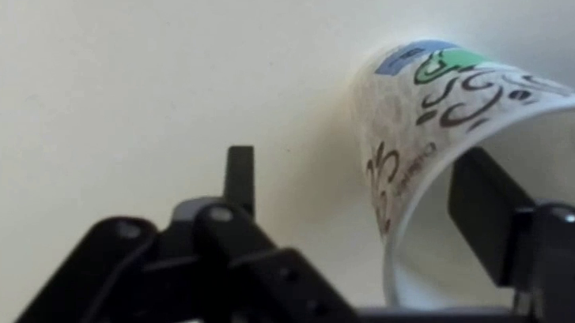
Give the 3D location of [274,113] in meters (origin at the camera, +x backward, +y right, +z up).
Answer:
(-0.256, -0.006, 0.022)

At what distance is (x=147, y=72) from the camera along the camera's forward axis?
0.241 m

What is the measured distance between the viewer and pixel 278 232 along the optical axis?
0.286 meters

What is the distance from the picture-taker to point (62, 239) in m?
0.274

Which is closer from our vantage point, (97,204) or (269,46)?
(269,46)

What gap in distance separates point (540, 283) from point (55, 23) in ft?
0.659

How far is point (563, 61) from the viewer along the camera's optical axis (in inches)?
10.27

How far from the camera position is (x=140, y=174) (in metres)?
0.262

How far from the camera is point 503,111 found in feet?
0.476

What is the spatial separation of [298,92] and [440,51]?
2.58 inches

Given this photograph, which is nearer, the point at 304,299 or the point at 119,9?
the point at 304,299

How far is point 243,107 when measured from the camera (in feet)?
0.831

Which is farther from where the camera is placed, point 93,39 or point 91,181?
point 91,181

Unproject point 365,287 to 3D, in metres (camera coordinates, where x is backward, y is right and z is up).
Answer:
(-0.309, 0.039, -0.064)

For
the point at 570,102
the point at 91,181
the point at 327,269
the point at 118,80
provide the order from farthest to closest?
the point at 327,269 > the point at 91,181 > the point at 118,80 > the point at 570,102

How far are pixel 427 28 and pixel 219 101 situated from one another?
9.4 centimetres

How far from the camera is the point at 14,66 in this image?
0.233 metres

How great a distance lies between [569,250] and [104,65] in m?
0.189

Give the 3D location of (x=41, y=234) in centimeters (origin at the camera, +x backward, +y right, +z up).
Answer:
(-27.2, -11.7, -3.5)

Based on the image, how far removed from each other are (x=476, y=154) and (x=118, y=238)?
9.6cm

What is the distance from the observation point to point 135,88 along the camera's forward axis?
243mm

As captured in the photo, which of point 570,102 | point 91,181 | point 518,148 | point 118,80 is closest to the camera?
point 570,102

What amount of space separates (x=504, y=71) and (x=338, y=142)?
10.1 cm
